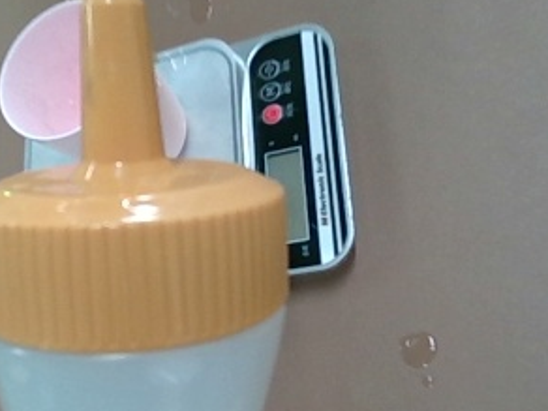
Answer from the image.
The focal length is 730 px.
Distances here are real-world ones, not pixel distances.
The spot at (162, 276) and the spot at (186, 256) are 0.4 cm apart.
Looking through the camera, the spot at (15, 79) is about 35.5 cm away.
Looking through the camera, the spot at (154, 295) is about 9.5 cm away.
Taking depth into account, the spot at (15, 79) and the spot at (145, 30) are 26.6 cm apart.
